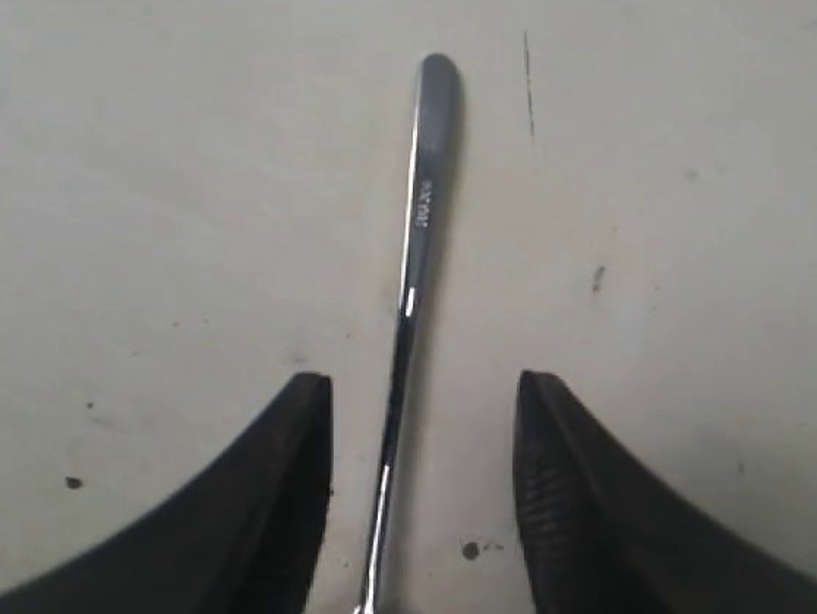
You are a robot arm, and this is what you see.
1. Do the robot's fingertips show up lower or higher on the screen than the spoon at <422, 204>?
lower
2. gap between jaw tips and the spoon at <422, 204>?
approximately 8.1 cm
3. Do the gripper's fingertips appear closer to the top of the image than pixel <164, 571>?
yes
